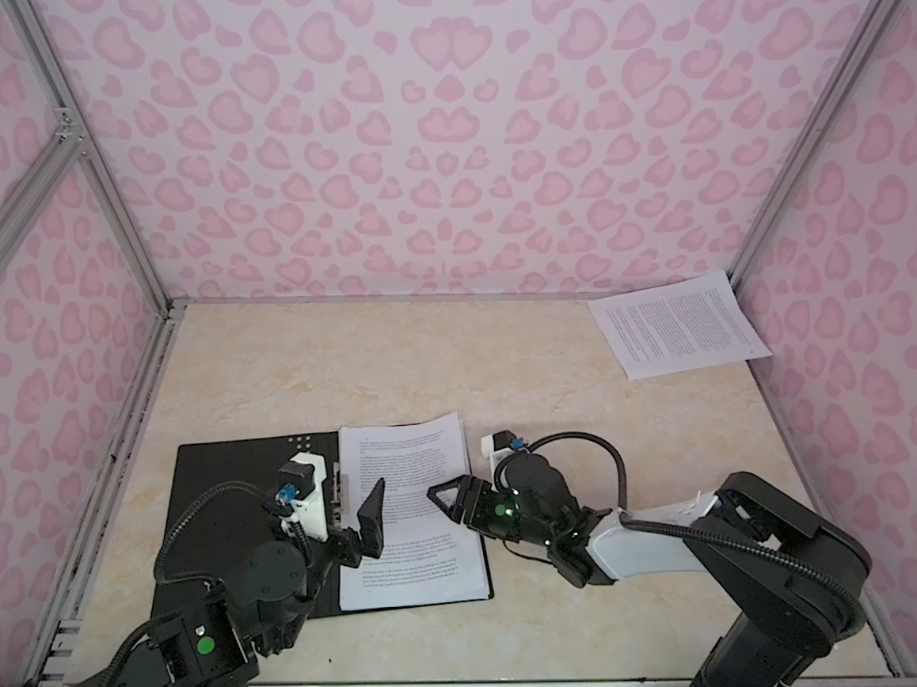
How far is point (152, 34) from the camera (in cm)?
87.1
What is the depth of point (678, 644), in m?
0.812
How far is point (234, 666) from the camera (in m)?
0.551
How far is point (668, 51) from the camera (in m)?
0.899
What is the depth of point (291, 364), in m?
1.129
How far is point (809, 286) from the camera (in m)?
1.036
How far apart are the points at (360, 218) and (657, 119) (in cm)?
54.1
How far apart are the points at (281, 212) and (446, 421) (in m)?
0.494
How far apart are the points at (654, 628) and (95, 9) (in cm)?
117.7
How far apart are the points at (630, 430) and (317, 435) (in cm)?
54.9
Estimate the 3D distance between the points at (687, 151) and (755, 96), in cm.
12.3
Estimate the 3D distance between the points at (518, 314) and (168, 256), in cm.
71.5
